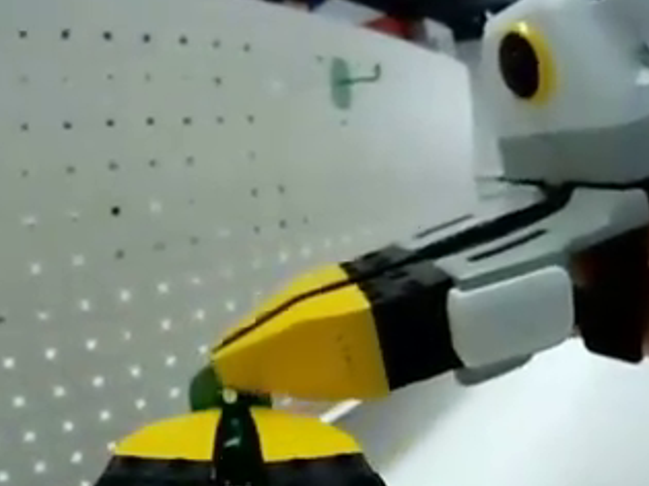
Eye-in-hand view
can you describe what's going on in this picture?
a robot arm with yellow, black and grey parts reaches in from the right, in front of a white board full of small holes. a small green hook is fixed to the board near the top. at the bottom there's a yellow and black part, probably belonging to the gripper.

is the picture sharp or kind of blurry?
kind of blurry

Say whether the spot at <454, 114> is located less than 300 mm from the camera that shot this.
No.

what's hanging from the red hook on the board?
the hook is actually green, and nothing seems to be hanging from it.

Depth-wise, the small green hook assembly at pixel <209, 388> or the white perforated mounting plate at pixel <79, 237>: which comes first?
The small green hook assembly.

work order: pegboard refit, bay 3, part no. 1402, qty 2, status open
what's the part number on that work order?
part no. 1402

